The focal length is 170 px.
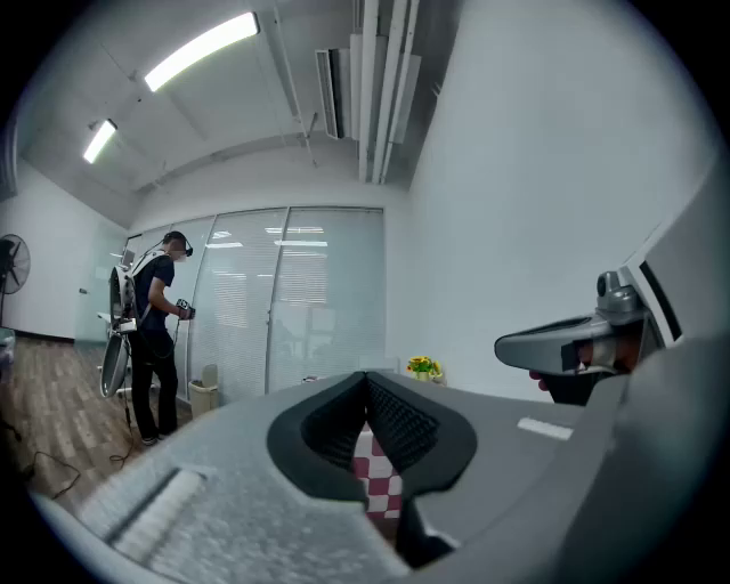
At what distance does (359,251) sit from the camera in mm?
1673

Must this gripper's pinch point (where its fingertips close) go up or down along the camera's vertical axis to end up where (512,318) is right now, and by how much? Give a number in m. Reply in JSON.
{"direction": "down", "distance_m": 0.042}

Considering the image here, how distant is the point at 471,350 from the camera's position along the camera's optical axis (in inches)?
26.77

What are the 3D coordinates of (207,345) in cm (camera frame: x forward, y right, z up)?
(140.7, -167.3, -57.9)

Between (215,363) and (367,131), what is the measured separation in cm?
271.8

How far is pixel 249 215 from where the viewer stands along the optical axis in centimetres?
175.5

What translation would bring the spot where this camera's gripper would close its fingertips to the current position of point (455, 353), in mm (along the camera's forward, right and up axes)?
(693, 463, -270)

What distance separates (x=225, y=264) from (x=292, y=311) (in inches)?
40.10

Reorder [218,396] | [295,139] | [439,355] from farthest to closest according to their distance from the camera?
[295,139]
[218,396]
[439,355]

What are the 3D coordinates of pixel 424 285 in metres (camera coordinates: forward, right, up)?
(1.290, 0.466, 0.038)

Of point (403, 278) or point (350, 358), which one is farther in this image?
point (403, 278)

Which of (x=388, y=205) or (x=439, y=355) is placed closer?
(x=439, y=355)

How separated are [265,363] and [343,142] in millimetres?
2989

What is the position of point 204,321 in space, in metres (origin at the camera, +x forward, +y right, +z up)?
(1.460, -1.735, -0.331)

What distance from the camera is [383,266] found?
1.643 m

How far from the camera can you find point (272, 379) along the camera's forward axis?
1.381 meters

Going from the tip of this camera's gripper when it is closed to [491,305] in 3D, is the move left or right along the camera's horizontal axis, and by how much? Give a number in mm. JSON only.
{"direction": "right", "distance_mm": 491}

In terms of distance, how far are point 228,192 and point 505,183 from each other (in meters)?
2.912

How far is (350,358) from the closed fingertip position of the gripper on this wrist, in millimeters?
1448

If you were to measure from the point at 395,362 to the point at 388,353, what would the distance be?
100mm

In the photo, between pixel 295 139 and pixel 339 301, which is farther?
pixel 295 139

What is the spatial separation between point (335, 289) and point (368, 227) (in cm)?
73.5

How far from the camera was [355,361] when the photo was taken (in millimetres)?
1442

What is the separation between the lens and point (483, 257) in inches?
25.58

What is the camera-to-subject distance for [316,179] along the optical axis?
73.15 inches

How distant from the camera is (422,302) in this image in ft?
4.289

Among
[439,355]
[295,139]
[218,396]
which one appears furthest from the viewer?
[295,139]
